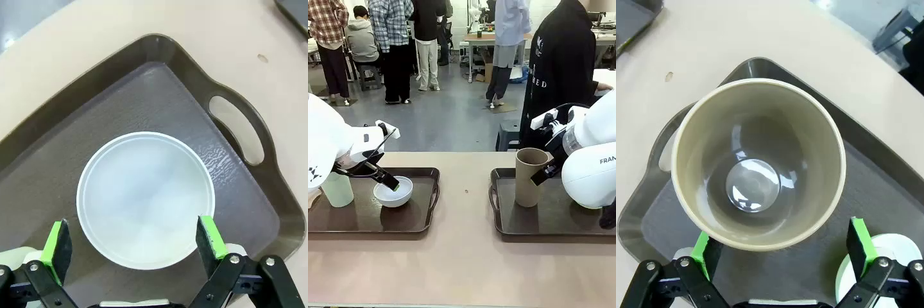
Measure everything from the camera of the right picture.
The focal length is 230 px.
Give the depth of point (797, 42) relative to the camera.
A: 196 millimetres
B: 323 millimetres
B
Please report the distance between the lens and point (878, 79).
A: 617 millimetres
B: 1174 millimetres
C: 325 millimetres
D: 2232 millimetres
C
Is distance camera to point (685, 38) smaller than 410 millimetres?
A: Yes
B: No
A
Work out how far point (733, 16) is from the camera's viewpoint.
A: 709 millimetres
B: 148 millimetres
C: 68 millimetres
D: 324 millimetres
D
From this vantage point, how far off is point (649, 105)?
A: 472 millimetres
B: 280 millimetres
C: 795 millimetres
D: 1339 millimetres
B
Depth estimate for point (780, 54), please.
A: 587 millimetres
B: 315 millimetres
B
